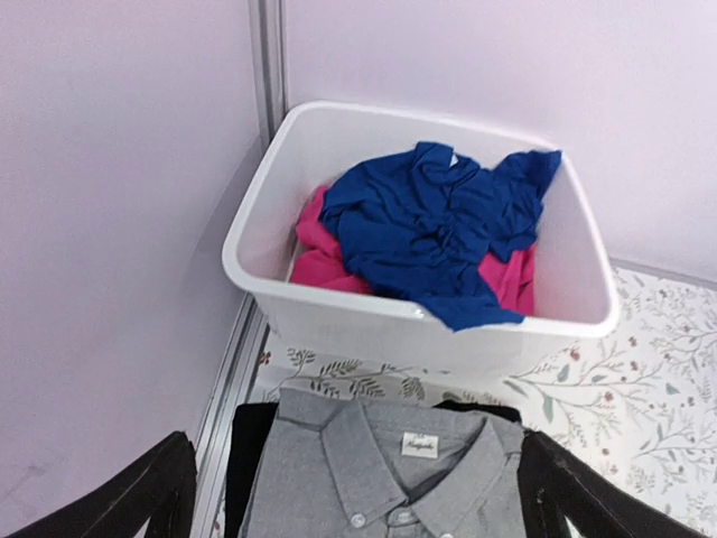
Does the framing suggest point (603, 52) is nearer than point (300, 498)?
No

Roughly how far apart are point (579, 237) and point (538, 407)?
0.202 m

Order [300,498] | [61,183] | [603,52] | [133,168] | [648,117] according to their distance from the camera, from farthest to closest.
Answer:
[648,117]
[603,52]
[300,498]
[133,168]
[61,183]

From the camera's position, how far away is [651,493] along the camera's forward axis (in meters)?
0.316

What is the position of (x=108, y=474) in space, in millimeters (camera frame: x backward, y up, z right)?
(-208, -153, -179)

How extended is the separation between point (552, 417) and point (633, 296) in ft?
0.889

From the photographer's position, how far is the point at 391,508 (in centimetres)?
27.8

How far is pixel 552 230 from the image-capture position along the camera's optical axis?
411 mm

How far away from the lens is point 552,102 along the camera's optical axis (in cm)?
38.5

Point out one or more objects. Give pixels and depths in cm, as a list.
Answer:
- metal post [267, 57]: 38.1 cm

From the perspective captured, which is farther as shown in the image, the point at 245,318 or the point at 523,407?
the point at 245,318

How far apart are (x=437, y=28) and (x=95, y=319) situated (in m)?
0.406

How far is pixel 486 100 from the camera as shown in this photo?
403 mm

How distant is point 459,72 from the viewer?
15.08 inches

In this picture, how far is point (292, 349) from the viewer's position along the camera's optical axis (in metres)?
0.426

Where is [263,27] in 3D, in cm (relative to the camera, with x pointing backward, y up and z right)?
(-34.9, 25.4, -9.9)

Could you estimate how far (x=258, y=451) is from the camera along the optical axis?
1.071 feet

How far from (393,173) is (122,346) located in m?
0.360
